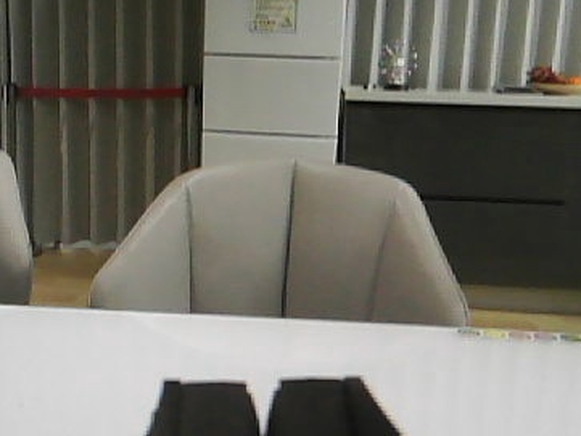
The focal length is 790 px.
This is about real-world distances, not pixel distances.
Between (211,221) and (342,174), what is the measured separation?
0.19 m

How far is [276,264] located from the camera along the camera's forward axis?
1.09m

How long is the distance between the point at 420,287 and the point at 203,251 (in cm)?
29.5

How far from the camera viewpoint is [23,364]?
0.74 m

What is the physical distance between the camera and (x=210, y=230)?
1.08 meters

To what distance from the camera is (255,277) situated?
3.550ft

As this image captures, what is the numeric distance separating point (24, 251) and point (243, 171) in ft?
1.08

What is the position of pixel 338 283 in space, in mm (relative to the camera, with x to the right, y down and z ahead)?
(64, 88, 1053)

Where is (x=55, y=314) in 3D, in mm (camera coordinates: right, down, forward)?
(-266, 109, 887)

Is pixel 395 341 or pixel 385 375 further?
pixel 395 341

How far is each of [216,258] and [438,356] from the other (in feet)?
1.21

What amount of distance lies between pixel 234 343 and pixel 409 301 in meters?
0.26

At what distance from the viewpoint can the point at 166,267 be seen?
41.25 inches

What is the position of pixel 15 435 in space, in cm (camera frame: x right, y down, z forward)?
(-21.3, 16.8, 60.4)

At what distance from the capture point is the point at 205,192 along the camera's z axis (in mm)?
1094

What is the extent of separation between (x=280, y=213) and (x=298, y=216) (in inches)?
1.01

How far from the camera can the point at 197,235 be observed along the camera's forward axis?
107.5 cm

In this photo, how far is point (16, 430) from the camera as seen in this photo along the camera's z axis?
613 mm

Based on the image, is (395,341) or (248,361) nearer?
(248,361)

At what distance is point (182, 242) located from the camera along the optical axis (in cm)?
106.9
